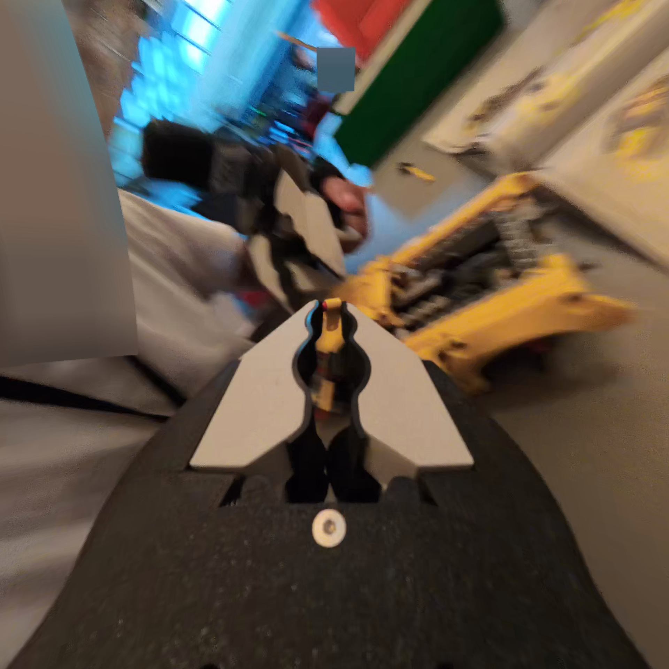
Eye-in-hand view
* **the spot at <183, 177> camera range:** 22 centimeters.
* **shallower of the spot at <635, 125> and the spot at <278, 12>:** The spot at <635, 125>.
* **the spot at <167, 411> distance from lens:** 30 centimeters.
